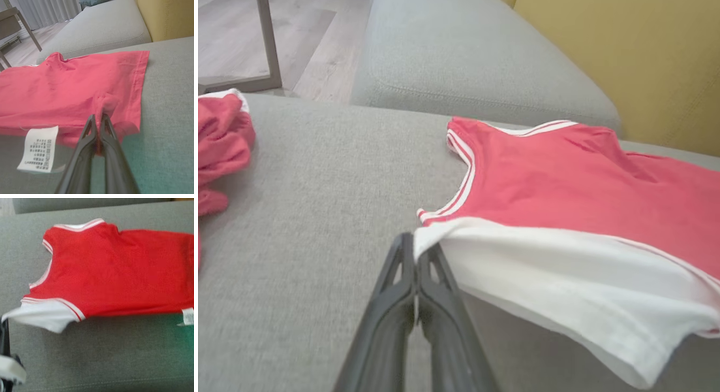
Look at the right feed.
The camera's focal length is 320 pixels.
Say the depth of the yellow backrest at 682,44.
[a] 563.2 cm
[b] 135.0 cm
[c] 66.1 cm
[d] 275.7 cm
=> [c]
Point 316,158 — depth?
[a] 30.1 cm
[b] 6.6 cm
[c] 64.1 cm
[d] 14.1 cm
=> [a]
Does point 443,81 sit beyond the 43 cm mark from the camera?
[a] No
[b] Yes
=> [b]
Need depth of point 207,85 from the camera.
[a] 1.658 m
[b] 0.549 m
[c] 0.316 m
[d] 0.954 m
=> [d]
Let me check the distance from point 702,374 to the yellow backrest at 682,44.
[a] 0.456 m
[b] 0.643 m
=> [b]
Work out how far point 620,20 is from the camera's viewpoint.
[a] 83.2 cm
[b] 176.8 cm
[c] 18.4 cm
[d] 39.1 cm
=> [a]
